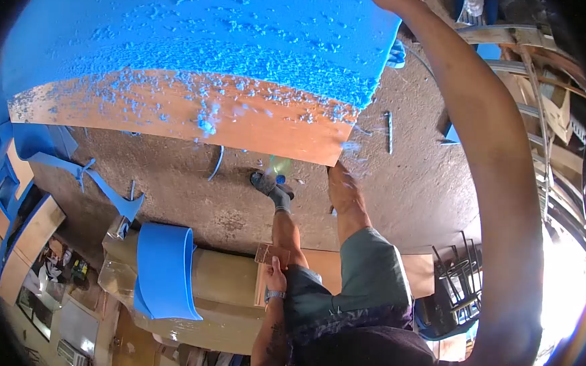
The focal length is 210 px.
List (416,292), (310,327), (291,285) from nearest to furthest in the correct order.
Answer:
(310,327), (291,285), (416,292)

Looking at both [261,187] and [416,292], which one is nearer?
[261,187]

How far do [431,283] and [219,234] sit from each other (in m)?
2.241

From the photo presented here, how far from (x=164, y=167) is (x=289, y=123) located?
87.3 cm

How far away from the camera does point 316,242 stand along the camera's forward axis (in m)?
1.436

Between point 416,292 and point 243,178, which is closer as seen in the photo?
point 243,178

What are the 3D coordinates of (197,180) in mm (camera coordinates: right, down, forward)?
(-514, -12, 1023)

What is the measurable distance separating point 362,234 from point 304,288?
23.3 centimetres

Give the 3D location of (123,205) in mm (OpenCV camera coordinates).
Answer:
(-1242, 174, 1118)

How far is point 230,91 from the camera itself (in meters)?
0.370

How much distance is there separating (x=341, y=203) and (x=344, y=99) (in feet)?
1.086

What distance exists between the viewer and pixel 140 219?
1.283 meters

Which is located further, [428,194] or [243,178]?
[428,194]

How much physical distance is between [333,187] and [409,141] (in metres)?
0.521

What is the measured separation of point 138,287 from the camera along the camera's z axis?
1029 mm

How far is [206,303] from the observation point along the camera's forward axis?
172.7 centimetres

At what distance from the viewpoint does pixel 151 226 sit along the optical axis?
119.5 cm

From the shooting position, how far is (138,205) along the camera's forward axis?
1.124m

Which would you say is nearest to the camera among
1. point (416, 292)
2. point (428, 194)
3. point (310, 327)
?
point (310, 327)

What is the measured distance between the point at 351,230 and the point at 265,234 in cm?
91.8

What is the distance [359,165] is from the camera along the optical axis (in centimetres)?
97.9

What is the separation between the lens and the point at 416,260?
1773 millimetres

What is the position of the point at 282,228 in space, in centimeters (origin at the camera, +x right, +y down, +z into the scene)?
(-4.0, 17.9, 80.1)
